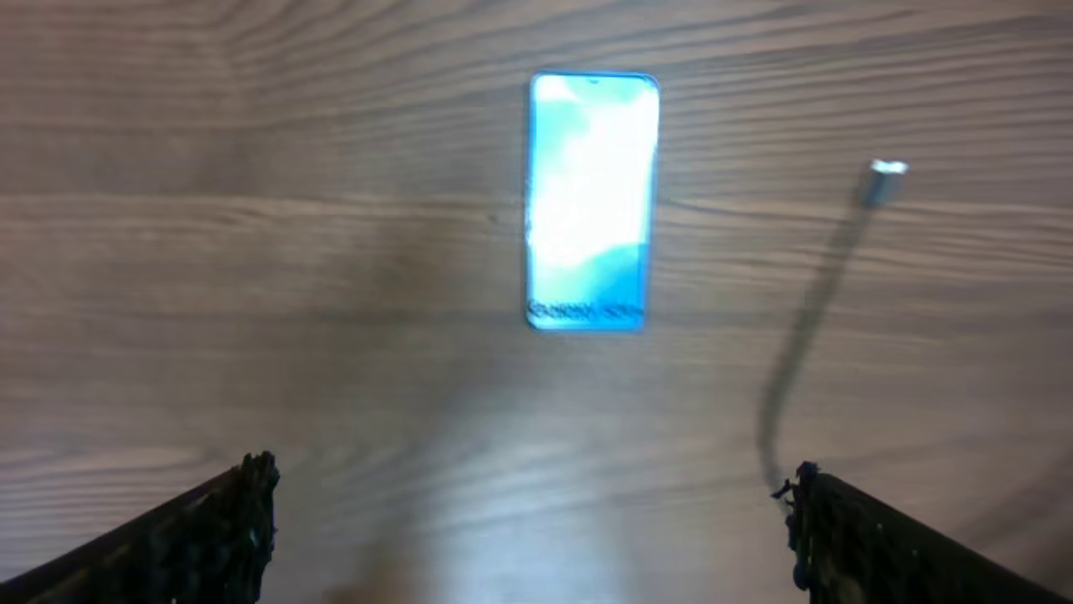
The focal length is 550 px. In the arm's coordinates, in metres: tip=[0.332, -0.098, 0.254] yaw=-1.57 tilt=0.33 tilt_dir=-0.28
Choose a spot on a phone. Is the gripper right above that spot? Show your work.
Phone: pixel (594, 109)
Going straight down, the gripper lands at: (498, 301)
Offset right in the image ≈ 0.057 m
Offset up in the image ≈ 0.117 m
Image right, in the arm's axes = (cos(yaw), sin(yaw)) = (cos(-1.57), sin(-1.57)) = (0.001, -1.000)
Image up, in the arm's axes = (-sin(yaw), cos(yaw)) = (1.000, 0.001)
Move = offset right × image right + offset up × image up = 0.057 × (0.001, -1.000) + 0.117 × (1.000, 0.001) = (0.117, -0.057) m
Target = tip + move = (0.332, -0.098) + (0.117, -0.057) = (0.449, -0.155) m
Distance to move = √(0.117² + (-0.057)²) = 0.130 m
Lined up (within 0.02 m)? 0.130 ≥ 0.02, so no
